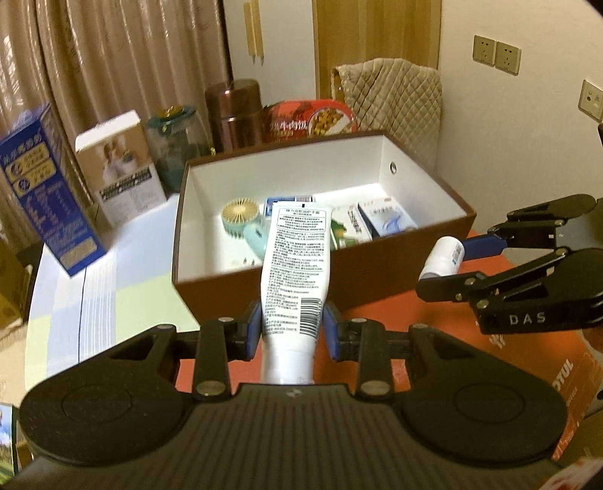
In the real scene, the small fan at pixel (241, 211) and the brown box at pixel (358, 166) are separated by 223 mm, point to point.
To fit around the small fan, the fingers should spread 65 mm.
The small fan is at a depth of 434 mm.
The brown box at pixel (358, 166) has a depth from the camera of 485 mm.
